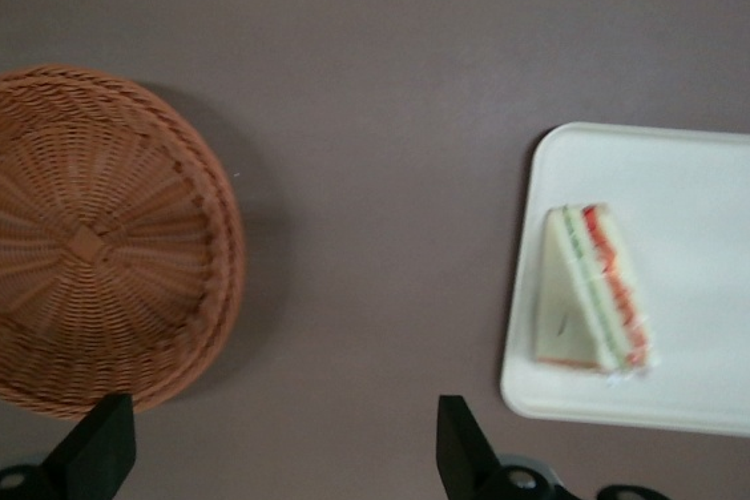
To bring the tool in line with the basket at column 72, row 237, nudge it left.
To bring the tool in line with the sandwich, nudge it right.
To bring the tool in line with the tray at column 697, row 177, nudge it right.
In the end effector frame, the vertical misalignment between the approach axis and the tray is 5.6cm up.
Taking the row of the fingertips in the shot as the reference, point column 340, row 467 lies below it.
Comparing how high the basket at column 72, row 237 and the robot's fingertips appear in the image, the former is higher.
